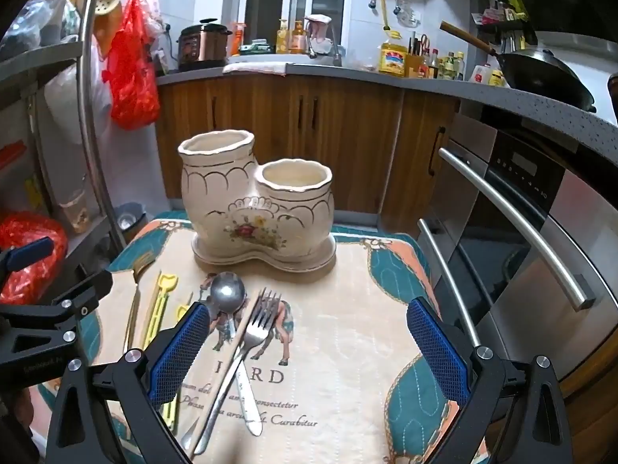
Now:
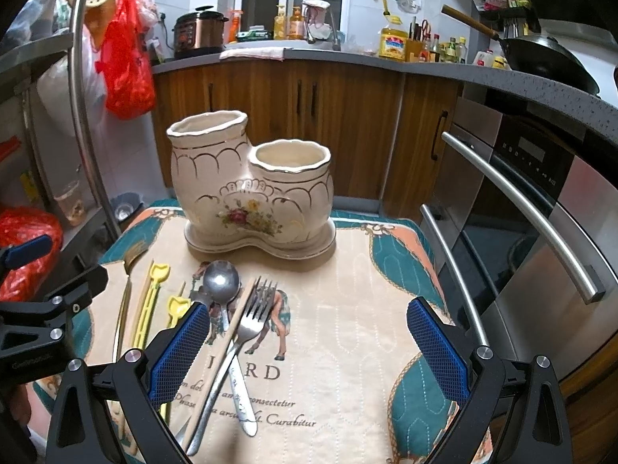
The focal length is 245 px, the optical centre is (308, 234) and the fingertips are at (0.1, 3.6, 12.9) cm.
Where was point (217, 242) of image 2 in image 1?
[223, 255]
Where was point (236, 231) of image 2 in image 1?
[242, 245]
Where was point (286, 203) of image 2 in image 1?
[290, 220]
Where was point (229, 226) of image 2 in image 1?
[236, 240]
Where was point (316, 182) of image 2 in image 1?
[318, 201]
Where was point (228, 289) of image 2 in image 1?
[234, 299]
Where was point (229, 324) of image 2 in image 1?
[236, 332]
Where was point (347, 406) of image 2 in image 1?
[346, 407]
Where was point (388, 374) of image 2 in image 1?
[384, 378]
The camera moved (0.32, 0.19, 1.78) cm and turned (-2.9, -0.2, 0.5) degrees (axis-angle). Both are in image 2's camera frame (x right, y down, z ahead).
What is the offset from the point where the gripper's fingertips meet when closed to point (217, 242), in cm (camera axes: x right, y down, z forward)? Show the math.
In image 1: (223, 255)
Lens distortion: small
Without the rotation = (223, 255) rotated by (2.9, 0.2, -0.5) degrees = (224, 243)
Disparity in x = 224 - 217 = 7 px, too small to triangulate
Depth ≈ 26.5 cm
Right of the camera ≈ -10.4 cm
Down from the camera ≈ 0.9 cm
Offset = (right, down, depth) - fingertips = (-10.4, 0.9, 26.5) - (0.1, 3.6, 12.9) = (-10.5, -2.7, 13.6) cm
Between the fingers? no
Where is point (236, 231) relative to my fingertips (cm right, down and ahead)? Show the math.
In image 1: (242, 245)
Lens distortion: small
Without the rotation = (242, 245) rotated by (2.9, 0.2, -0.5) degrees = (243, 233)
Disparity in x = 243 - 236 = 7 px, too small to triangulate
Depth ≈ 26.0 cm
Right of the camera ≈ -7.9 cm
Down from the camera ≈ -0.4 cm
Offset = (right, down, depth) - fingertips = (-7.9, -0.4, 26.0) - (0.1, 3.6, 12.9) = (-8.0, -4.0, 13.1) cm
Between the fingers? no
